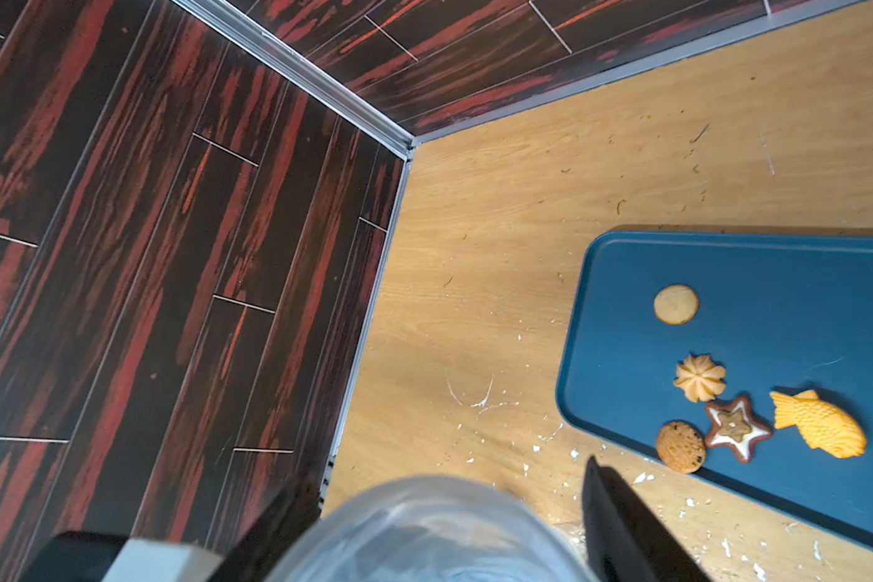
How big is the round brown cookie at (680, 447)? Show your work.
True size ≈ 4.1 cm
Opposite edges: (665, 463), (697, 431)
Size in pixels = √((697 − 665)² + (463 − 431)²) = 45 px
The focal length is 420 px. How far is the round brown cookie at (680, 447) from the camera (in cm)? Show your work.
Depth = focal length × true size / size in pixels = 420 × 4.1 / 45 = 38.3 cm
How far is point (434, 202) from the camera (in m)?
0.797
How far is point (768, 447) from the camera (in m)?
0.355
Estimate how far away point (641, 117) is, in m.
0.544
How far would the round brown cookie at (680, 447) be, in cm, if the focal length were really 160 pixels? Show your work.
Depth = focal length × true size / size in pixels = 160 × 4.1 / 45 = 14.6 cm
